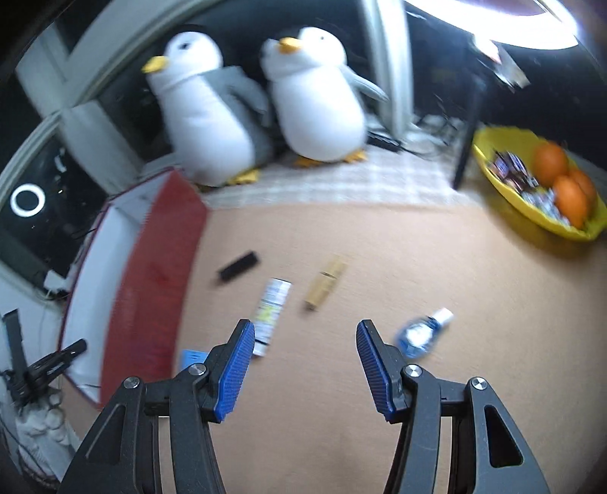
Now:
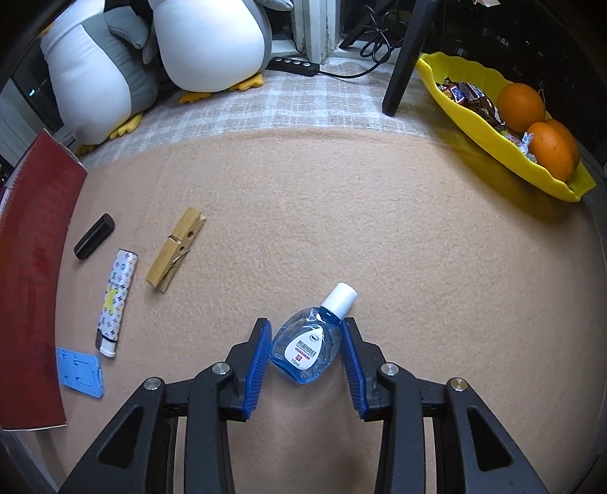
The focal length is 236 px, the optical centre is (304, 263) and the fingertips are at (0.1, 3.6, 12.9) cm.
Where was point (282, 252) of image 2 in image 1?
[398, 287]
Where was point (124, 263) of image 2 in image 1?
[279, 288]
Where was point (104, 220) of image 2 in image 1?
[252, 254]
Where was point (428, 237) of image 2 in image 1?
[481, 278]
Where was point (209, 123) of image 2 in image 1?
[331, 190]
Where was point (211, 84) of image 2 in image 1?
[326, 156]
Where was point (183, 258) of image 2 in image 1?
[331, 288]
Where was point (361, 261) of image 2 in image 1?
[443, 293]
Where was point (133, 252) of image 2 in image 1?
[286, 281]
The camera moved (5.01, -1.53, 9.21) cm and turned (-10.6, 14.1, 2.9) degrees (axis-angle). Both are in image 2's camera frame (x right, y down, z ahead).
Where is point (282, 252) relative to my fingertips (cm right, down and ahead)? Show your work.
In image 1: (398, 287)
Lens distortion: too large to triangulate
Depth: about 14.4 cm
Right of the camera = (x - centre x) * depth / focal length = (282 - 304) * 14.4 / 236 = -1.3 cm
Down from the camera = (y - centre y) * depth / focal length = (252 - 263) * 14.4 / 236 = -0.7 cm
From the fingertips = (right, down, depth) - fingertips = (-1.3, -0.7, 14.4) - (0.1, 3.6, 12.9) = (-1.4, -4.3, 1.5) cm
Between the fingers? no
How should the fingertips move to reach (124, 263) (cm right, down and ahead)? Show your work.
In image 1: (279, 288)
Lens distortion: too large to triangulate
Depth: about 13.7 cm
Right of the camera: about -13.3 cm
Down from the camera: about 0.0 cm
From the fingertips = (right, down, depth) - fingertips = (-13.3, 0.0, 13.7) - (0.1, 3.6, 12.9) = (-13.4, -3.6, 0.8) cm
Between the fingers? no
